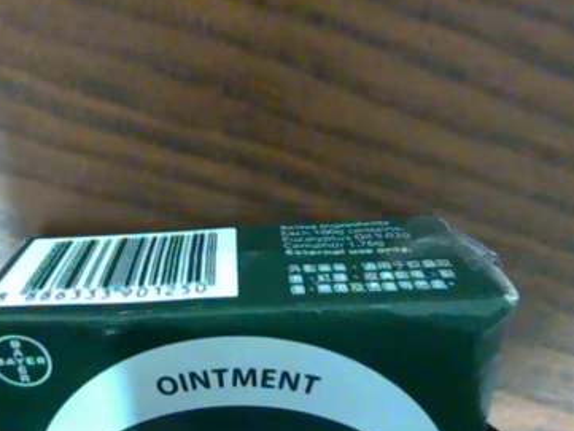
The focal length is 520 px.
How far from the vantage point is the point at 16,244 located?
79mm

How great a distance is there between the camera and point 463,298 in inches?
2.32

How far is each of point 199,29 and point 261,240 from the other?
30mm

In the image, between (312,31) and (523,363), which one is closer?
(312,31)

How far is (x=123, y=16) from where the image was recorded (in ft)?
0.23

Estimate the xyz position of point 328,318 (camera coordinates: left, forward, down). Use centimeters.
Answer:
(-0.4, 5.7, 1.1)

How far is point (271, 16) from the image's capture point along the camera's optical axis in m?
0.07

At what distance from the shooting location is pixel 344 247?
0.07 m

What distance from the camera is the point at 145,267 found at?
2.54 inches

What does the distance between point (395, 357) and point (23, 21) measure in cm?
6.5

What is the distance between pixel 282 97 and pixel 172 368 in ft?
0.13

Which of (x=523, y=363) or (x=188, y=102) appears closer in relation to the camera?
(x=188, y=102)

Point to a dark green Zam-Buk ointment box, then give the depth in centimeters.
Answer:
[245, 369], 5.8 centimeters

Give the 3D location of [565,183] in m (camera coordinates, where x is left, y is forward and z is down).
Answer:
(-0.042, 0.084, -0.005)

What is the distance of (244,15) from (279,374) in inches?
1.82

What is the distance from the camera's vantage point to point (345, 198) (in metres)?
0.08

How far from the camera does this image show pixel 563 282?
3.57 inches
